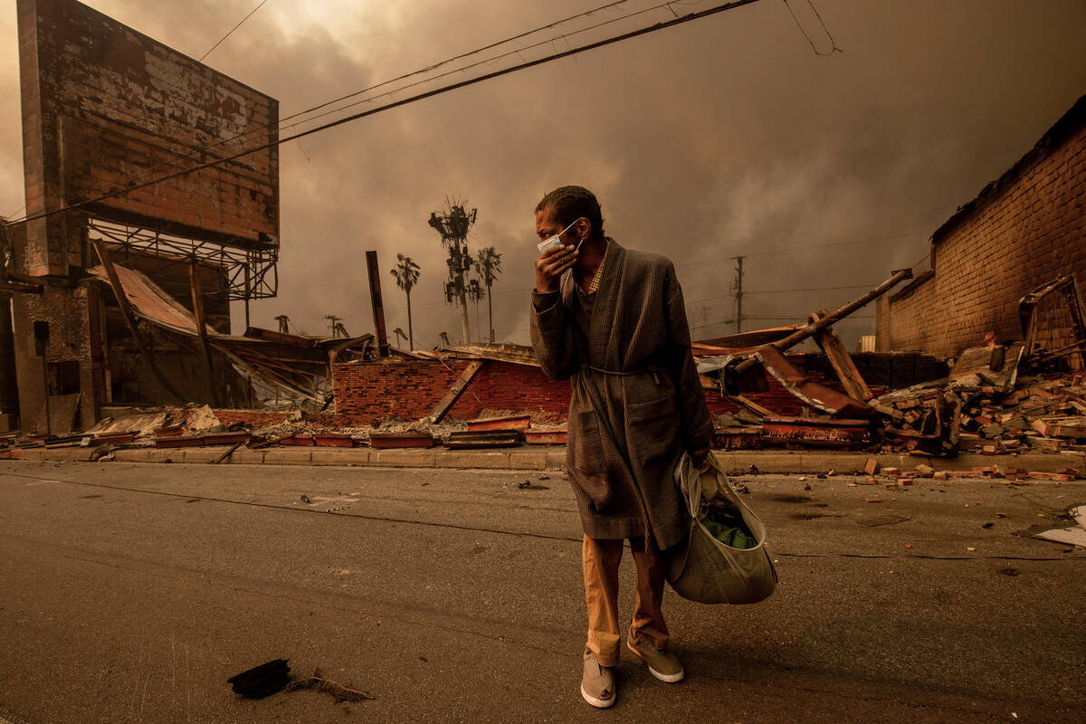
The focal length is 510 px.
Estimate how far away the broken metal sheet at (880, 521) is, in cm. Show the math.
Endpoints: (858, 523), (907, 517)
Real size ~ 35.8 cm
Size in pixels = sqrt((907 - 858)**2 + (523 - 517)**2) = 49 px
Distance = focal length * real size / size in pixels = 510 * 35.8 / 49 = 372.6 cm
